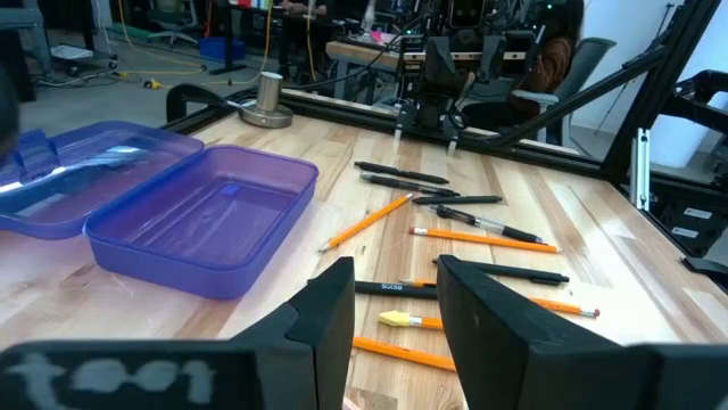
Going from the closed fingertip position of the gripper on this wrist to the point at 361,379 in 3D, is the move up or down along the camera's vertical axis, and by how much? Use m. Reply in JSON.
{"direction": "down", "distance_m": 0.097}

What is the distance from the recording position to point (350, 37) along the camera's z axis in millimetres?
2075

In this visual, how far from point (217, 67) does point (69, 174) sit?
443.9 cm

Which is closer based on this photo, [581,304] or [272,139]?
[581,304]

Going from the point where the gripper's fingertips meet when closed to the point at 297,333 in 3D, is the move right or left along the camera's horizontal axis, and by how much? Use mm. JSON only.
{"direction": "left", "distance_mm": 22}

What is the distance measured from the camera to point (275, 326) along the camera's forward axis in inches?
2.56

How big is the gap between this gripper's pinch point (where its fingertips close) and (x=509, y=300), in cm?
3.9

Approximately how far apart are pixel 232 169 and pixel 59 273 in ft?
0.697

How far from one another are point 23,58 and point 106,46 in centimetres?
146.0

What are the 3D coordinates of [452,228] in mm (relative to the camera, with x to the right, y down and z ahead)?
(105, 24, 451)

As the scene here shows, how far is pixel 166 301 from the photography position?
0.277 meters

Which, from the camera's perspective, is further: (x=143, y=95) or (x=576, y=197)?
(x=143, y=95)

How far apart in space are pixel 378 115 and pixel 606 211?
0.451 m

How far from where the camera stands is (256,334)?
0.203 feet

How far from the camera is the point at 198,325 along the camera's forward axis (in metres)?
0.265

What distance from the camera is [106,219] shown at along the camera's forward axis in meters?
0.296

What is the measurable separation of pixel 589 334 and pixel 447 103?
676 millimetres

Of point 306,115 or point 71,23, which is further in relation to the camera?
point 71,23

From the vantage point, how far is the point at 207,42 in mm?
4420

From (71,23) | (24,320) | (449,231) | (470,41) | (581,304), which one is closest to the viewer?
(24,320)

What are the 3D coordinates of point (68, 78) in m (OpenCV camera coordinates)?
(-2.649, -1.161, 3.243)

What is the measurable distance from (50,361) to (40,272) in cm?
33.0

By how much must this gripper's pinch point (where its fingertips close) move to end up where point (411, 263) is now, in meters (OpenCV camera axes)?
(0.035, 0.036, 0.264)

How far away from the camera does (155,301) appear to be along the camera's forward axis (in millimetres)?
275

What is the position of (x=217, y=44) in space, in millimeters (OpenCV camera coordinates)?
(-1792, -1971, 4411)

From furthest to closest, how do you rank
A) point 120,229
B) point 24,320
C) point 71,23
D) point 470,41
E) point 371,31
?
point 71,23 > point 371,31 > point 470,41 > point 120,229 > point 24,320

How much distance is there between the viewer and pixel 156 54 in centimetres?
438.4
